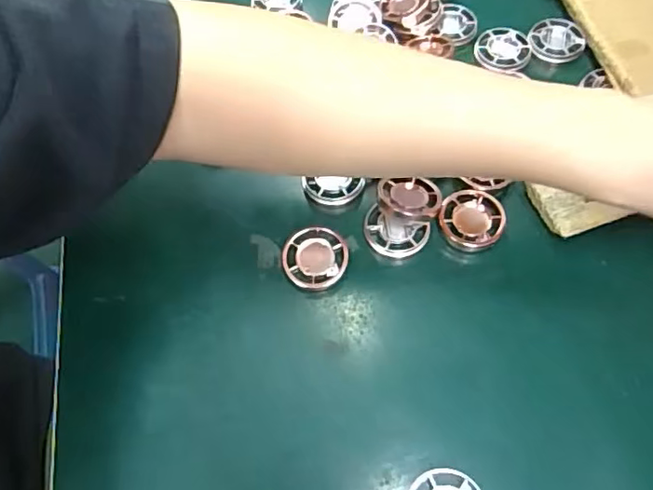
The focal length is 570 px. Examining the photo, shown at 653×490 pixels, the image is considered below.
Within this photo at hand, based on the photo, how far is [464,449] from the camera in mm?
294

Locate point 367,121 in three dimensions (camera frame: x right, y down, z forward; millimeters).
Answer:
(20, -60, 276)

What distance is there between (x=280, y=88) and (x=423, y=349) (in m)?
0.162

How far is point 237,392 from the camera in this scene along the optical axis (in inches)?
12.29

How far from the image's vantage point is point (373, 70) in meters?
0.272

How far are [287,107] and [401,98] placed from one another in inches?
2.14

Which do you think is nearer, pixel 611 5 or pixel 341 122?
pixel 341 122

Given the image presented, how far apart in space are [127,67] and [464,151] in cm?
15.9

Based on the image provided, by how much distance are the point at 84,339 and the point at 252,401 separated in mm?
107

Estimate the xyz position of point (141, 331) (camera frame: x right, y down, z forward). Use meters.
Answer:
(-0.108, 0.050, 0.333)

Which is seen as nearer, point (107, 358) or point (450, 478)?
point (450, 478)

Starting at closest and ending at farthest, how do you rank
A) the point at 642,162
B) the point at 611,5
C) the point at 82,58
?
the point at 82,58 < the point at 642,162 < the point at 611,5

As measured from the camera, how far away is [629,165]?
263 mm

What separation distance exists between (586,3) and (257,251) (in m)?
0.304

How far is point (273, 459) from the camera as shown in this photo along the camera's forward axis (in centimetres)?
29.5

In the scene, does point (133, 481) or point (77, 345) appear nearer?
point (133, 481)

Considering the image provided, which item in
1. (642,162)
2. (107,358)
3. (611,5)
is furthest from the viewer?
(611,5)

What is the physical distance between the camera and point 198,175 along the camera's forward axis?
395 mm

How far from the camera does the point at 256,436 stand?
30.1 cm

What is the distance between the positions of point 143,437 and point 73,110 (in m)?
0.172

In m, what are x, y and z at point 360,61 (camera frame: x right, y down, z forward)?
(0.016, -0.087, 0.272)

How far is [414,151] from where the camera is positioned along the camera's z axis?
0.283m

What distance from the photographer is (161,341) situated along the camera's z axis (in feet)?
1.077
